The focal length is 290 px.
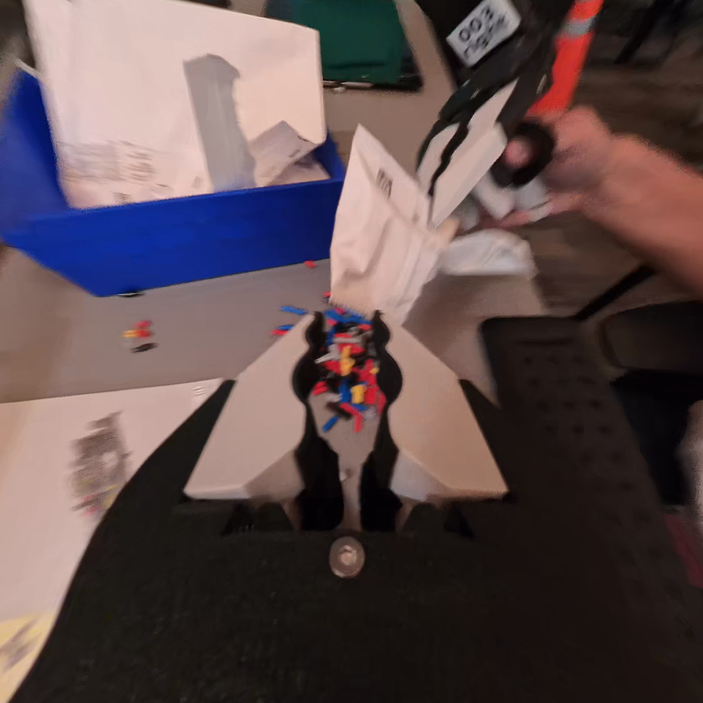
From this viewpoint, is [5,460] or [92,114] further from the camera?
[92,114]

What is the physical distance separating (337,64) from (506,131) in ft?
1.716

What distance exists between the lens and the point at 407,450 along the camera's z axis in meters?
0.072

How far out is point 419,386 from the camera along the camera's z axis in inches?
3.67

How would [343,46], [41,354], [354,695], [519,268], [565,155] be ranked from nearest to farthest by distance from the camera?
[354,695]
[519,268]
[565,155]
[41,354]
[343,46]

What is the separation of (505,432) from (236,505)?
0.221 ft

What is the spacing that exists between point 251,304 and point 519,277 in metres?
0.298

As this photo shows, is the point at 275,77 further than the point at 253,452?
Yes

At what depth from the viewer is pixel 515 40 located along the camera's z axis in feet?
0.668

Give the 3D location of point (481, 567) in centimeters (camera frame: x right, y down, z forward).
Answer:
(2.1, 3.5, 4.9)

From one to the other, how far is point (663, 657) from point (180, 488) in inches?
11.84

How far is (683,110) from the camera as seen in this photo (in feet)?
6.403

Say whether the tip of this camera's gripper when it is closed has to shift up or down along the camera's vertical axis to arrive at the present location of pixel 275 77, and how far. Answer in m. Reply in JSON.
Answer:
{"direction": "up", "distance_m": 0.269}

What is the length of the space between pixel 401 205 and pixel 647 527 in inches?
11.06

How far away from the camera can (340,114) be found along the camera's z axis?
1.522ft

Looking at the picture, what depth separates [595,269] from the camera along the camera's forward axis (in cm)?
129.5

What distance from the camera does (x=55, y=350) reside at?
27.4cm

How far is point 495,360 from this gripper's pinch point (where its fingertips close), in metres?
0.187

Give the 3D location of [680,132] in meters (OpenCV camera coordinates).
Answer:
(2.036, -1.355, 1.827)

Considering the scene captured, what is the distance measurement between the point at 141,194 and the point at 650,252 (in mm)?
501

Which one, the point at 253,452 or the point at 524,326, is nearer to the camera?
the point at 253,452

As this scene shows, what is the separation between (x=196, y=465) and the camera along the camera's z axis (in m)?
0.068

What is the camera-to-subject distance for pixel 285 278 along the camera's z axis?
12.65 inches

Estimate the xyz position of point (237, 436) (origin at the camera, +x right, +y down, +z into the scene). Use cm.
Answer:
(-2.9, 2.2, 7.6)

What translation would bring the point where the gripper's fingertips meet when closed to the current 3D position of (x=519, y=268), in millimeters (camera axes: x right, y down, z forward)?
(93, -32, 11)

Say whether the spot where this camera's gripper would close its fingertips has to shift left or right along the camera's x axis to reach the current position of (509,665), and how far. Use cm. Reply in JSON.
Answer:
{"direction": "right", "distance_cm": 2.1}

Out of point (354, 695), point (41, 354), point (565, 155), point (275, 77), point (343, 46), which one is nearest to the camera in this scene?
point (354, 695)
